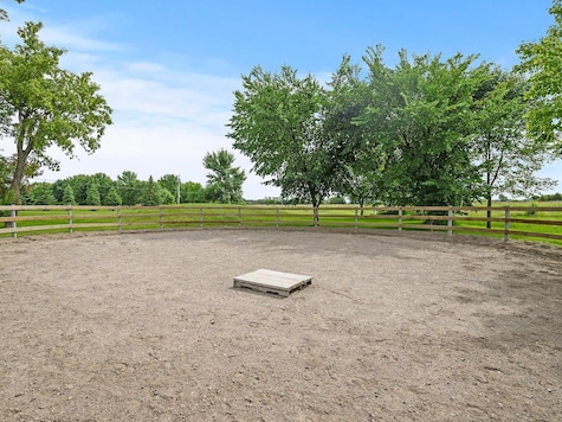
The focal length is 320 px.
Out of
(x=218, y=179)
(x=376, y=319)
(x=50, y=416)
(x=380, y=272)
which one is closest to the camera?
(x=50, y=416)

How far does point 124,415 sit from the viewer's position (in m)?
2.19

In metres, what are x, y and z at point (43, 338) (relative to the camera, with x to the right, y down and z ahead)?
(-2.58, 1.38, 3.34)

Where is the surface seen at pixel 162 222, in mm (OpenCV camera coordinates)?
(-5950, 556, 15680)

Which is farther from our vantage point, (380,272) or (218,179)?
(218,179)

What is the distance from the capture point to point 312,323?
397cm

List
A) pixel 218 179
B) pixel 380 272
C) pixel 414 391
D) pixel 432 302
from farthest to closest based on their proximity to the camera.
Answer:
pixel 218 179 → pixel 380 272 → pixel 432 302 → pixel 414 391

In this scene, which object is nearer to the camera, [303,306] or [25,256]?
[303,306]

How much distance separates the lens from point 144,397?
2.38 meters

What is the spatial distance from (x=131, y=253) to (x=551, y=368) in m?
8.82

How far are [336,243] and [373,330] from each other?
769 centimetres

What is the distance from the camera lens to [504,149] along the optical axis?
61.2ft

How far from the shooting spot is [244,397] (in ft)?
7.99

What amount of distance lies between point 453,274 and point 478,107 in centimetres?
1491

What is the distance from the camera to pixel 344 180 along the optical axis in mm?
19593

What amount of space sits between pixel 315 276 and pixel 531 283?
12.6ft

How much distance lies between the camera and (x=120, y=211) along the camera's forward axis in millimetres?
14284

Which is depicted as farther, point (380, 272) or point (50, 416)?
point (380, 272)

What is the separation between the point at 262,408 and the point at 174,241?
10.1 metres

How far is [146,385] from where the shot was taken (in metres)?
2.54

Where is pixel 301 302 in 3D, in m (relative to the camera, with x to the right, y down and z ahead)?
(0.27, 1.32, 4.72)

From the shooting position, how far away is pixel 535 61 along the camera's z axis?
11264mm

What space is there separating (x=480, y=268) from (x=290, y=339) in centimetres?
581
